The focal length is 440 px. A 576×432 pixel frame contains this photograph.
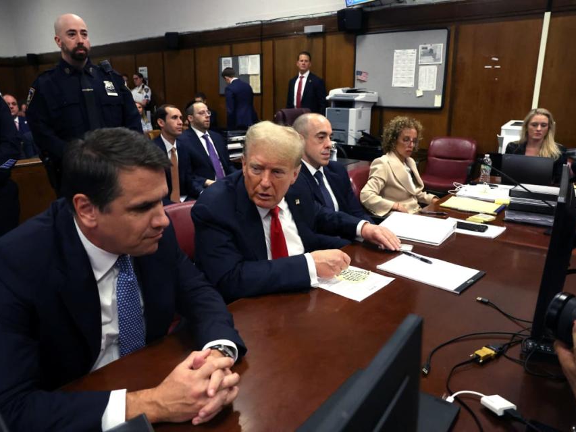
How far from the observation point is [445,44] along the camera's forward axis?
5151 mm

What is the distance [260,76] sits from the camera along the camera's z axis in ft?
23.0

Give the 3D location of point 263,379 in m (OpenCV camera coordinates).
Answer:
(-0.05, 0.36, 0.98)

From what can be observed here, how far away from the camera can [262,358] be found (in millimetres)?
1058

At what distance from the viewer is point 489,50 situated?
4901mm

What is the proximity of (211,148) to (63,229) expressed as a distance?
2.86 metres

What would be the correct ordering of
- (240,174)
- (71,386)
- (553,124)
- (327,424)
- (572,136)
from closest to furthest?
(327,424), (71,386), (240,174), (553,124), (572,136)

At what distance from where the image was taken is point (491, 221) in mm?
2269

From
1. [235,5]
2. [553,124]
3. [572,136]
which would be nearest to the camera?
[553,124]

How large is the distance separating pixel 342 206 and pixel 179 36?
21.2ft

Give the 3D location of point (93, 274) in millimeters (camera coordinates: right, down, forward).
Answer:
(-484, 146, 1095)

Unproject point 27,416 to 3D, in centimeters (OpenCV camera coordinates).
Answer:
(-51, 39, 86)

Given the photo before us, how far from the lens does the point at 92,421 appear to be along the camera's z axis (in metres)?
0.85

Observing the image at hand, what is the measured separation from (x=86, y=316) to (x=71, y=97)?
7.47ft

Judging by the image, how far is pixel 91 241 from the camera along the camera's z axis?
3.66 feet

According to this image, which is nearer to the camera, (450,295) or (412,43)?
(450,295)

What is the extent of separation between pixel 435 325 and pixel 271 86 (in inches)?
246

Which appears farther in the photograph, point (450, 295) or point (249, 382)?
point (450, 295)

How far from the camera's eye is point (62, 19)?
286 cm

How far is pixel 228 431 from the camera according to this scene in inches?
32.9

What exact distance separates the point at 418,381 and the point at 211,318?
74 cm

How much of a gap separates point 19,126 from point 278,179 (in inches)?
260

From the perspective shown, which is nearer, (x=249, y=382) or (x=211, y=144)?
(x=249, y=382)
